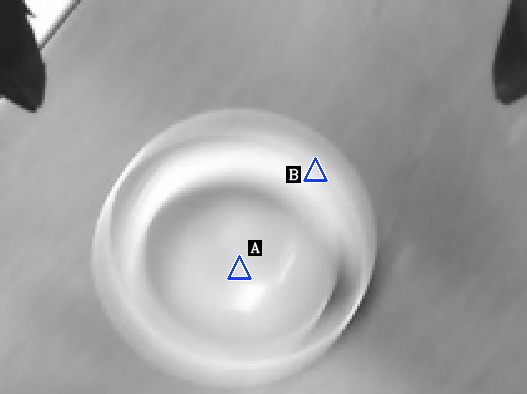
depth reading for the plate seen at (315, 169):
17.8 inches
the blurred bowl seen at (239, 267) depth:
18.6 inches
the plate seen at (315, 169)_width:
7.9 inches
